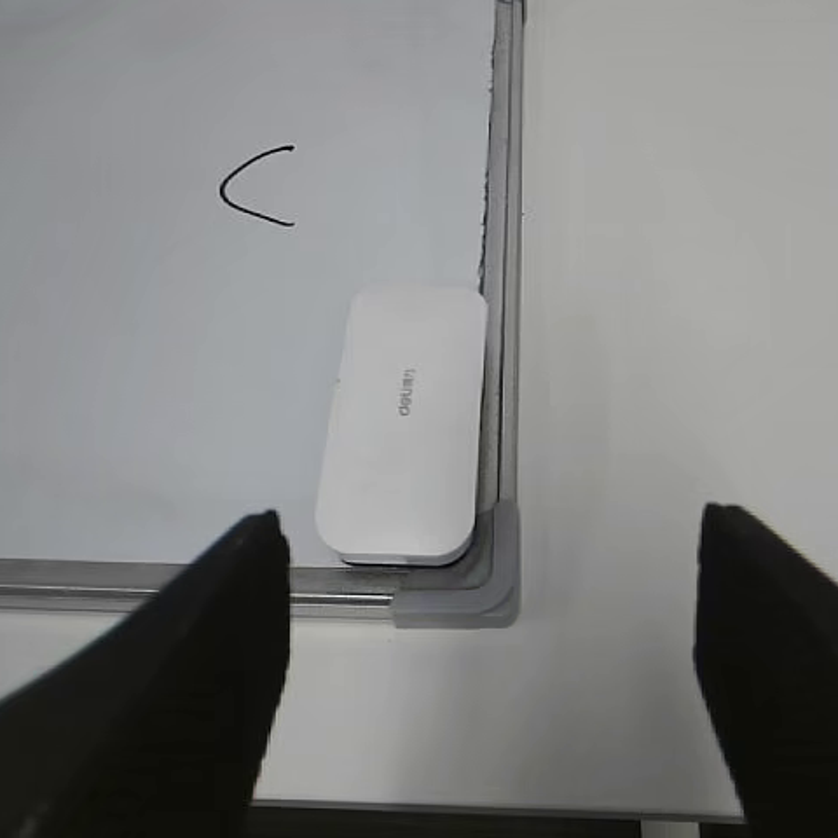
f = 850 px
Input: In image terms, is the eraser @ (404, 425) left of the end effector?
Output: yes
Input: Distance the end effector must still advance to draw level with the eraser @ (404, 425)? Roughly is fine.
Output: 0.22 meters ahead.
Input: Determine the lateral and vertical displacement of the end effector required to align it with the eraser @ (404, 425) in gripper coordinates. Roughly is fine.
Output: Go 0.03 meters left and 0.09 meters down.
